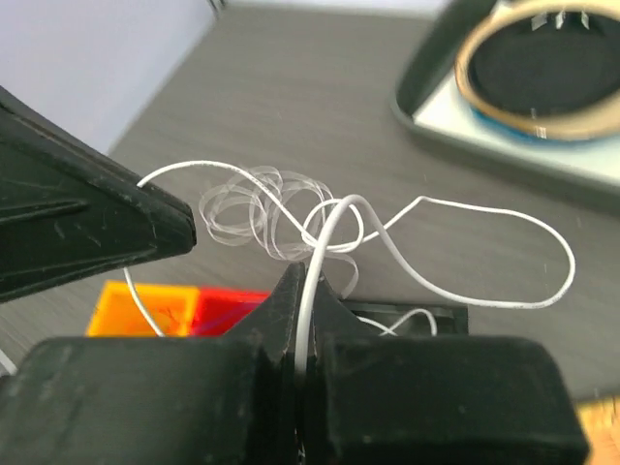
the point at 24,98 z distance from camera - 58 centimetres.
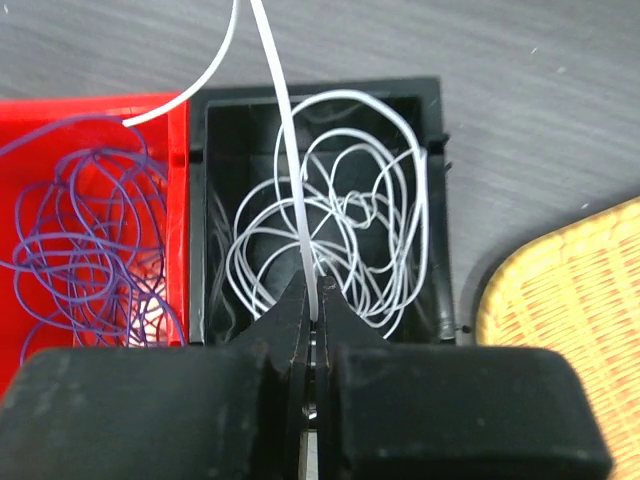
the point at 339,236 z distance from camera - 25 centimetres.
